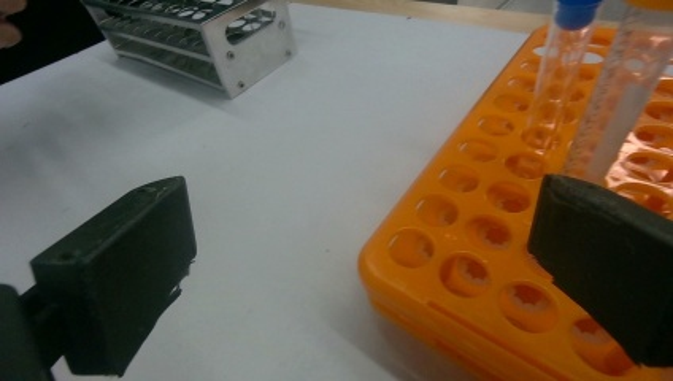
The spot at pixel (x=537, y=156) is 5.0 centimetres above the tabletop.
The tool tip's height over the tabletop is 8.3 centimetres.
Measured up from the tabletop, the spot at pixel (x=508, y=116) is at 5.0 centimetres.
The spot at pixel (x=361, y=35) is 0.0 centimetres above the tabletop.
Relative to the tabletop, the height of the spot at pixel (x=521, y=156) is 4.9 centimetres.
